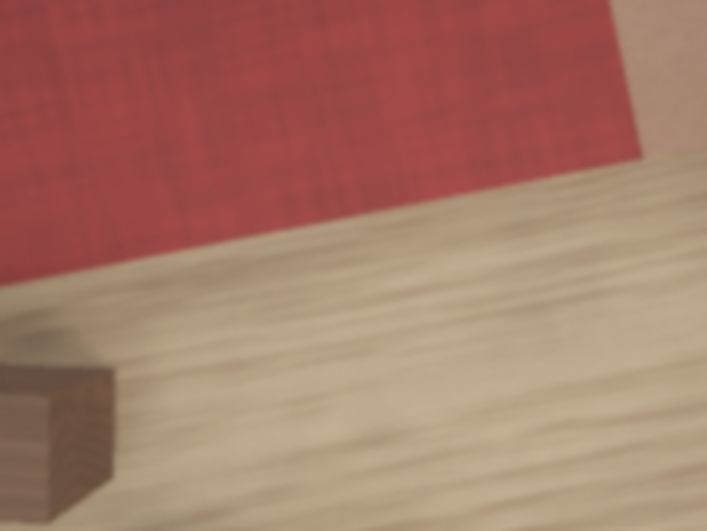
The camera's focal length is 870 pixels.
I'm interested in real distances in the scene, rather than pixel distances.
What distance is there between the spot at (278, 428) and the spot at (353, 454)?
approx 26 millimeters

I'd like the distance from the camera to the spot at (278, 428).
About 283 millimeters.

how far apart the spot at (317, 412) and the spot at (506, 529)
~72 millimeters

Depth reading at the spot at (506, 529)?
Somewhere near 274 millimeters.

Depth to the spot at (363, 236), please.
277 millimeters.

Can you tell how far the spot at (317, 412) is from the camera?
The depth is 281 millimeters.

Depth to the spot at (353, 454), please.
Around 280 millimeters.

